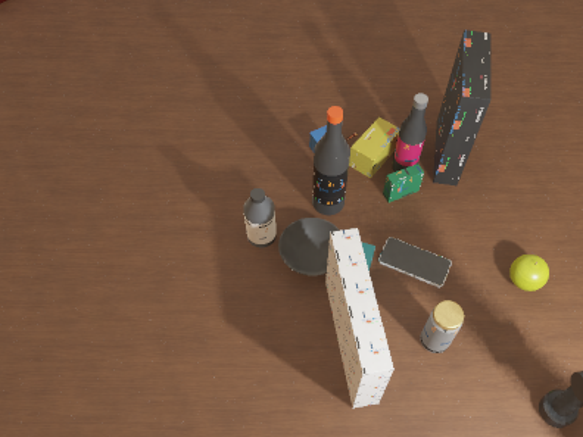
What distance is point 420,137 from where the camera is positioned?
1307 millimetres

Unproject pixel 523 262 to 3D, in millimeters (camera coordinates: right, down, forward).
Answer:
(493, 94, 1211)

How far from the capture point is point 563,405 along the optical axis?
103.6 centimetres

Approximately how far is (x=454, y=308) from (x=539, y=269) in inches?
9.82

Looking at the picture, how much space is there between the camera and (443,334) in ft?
3.560

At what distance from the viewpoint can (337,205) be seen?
1.337 meters

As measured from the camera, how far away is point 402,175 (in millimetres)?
1329

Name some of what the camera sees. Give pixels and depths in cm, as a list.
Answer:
- bowl (306, 246): 131.3 cm
- box (402, 183): 133.2 cm
- bottle (259, 218): 122.1 cm
- jar (442, 325): 106.5 cm

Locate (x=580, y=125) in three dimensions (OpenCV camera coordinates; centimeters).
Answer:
(75.7, -24.1, 150.6)

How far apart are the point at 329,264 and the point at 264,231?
6.86 inches

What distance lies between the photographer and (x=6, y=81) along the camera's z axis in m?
1.603

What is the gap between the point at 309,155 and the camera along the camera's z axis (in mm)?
1460

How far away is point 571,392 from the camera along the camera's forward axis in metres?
0.998
